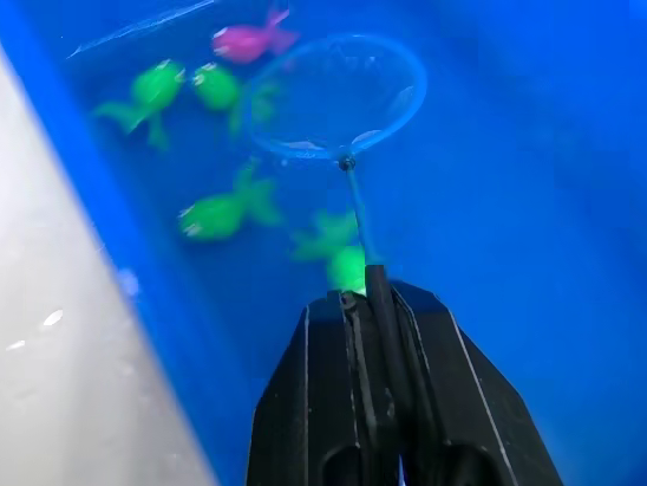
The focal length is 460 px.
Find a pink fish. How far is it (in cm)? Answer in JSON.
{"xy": [241, 44], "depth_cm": 19.2}
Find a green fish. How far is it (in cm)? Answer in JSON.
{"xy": [155, 89], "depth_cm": 18.6}
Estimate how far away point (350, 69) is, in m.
0.186
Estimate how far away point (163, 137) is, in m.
0.183
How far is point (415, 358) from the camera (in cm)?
6.7
